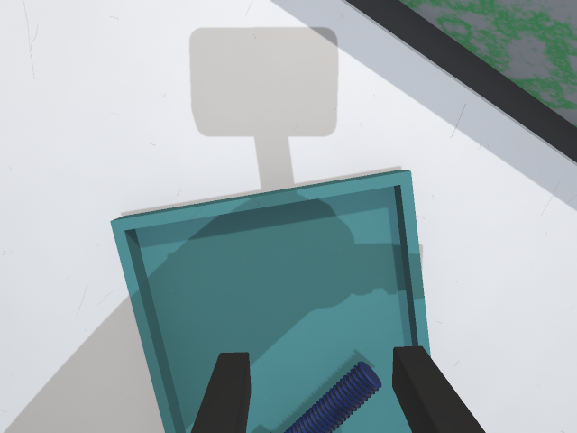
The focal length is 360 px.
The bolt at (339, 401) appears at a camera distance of 0.18 meters.
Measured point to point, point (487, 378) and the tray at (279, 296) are 0.12 meters apart.
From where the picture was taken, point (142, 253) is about 0.18 meters away.
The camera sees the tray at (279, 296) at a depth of 0.19 meters.
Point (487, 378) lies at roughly 0.20 meters from the camera.
